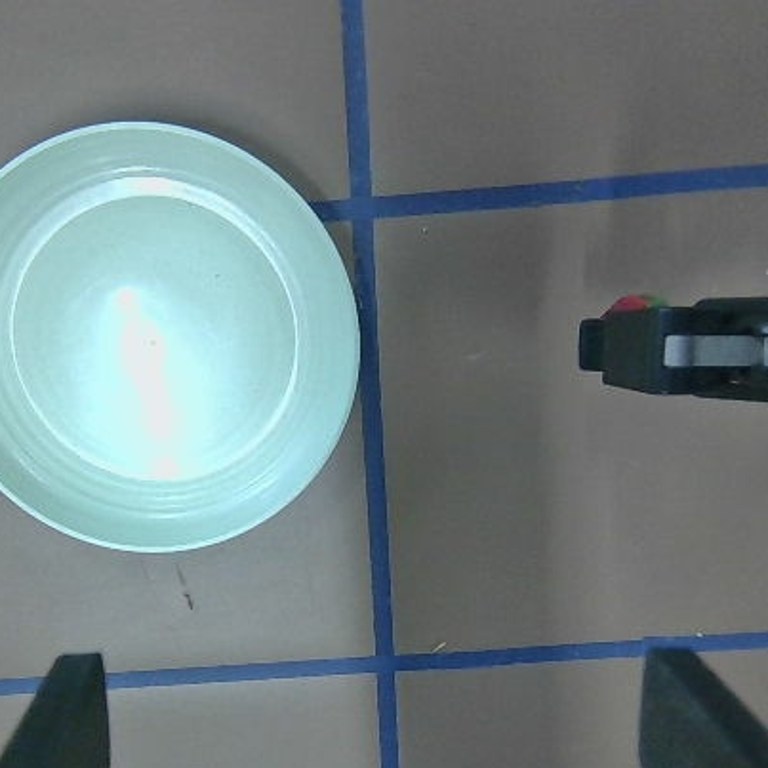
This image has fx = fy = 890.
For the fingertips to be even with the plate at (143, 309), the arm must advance 27.2 cm.
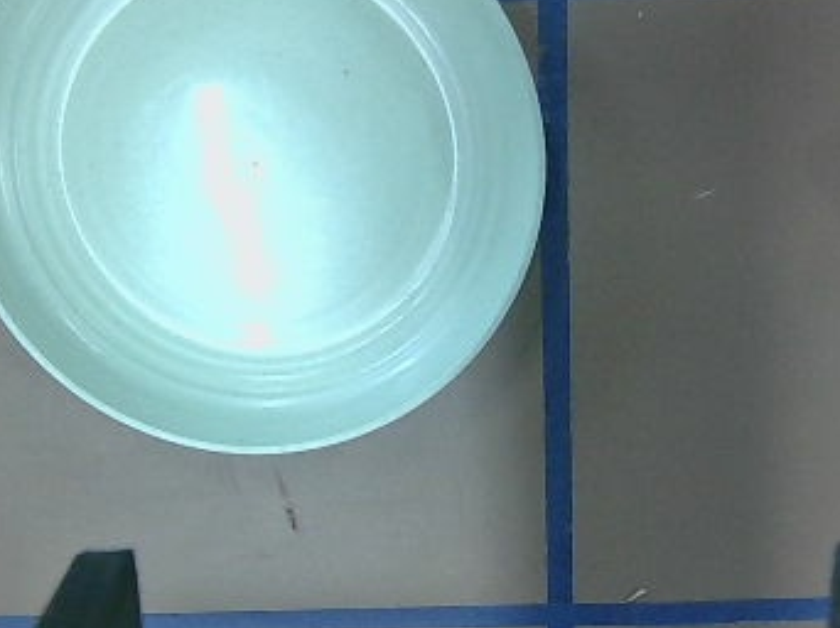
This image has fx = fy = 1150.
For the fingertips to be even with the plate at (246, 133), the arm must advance 24.1 cm.
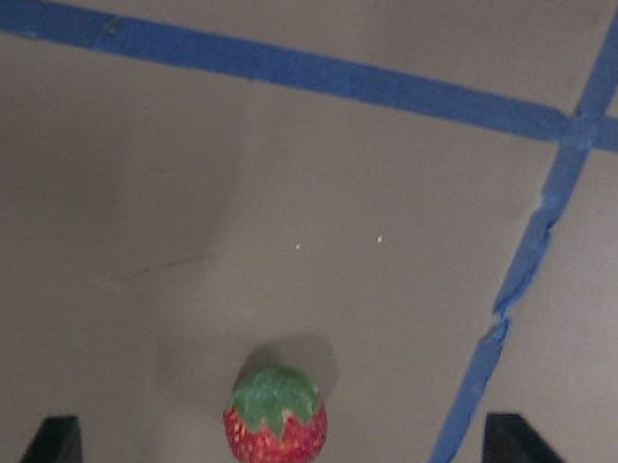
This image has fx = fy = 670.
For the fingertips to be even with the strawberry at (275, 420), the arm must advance 3.5 cm.
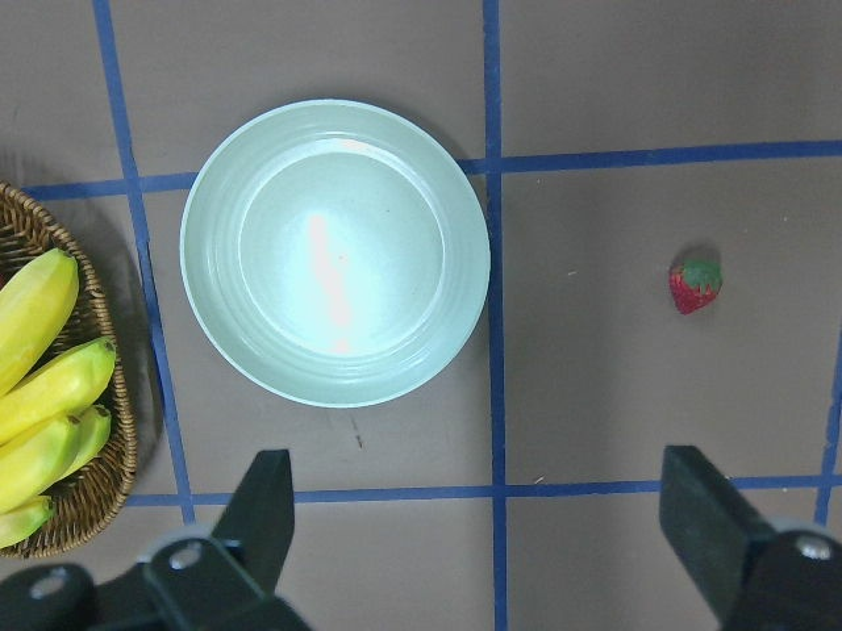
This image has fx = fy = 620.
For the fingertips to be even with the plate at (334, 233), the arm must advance 25.3 cm.
